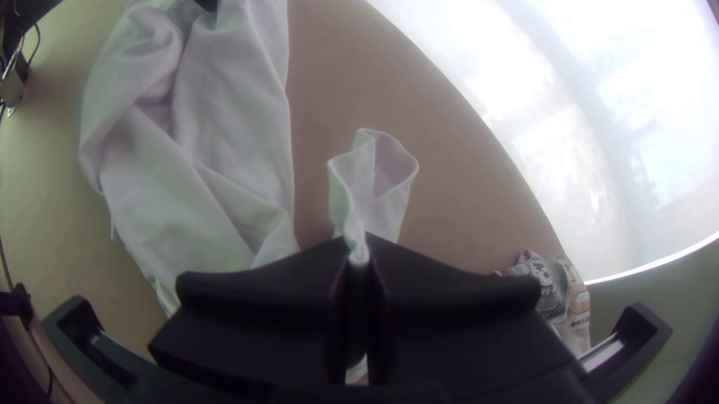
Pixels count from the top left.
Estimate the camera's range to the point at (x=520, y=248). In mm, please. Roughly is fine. approximately 344 mm
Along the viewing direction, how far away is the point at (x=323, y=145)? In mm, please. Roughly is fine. approximately 273 mm
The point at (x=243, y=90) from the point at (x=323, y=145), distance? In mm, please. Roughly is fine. approximately 103 mm
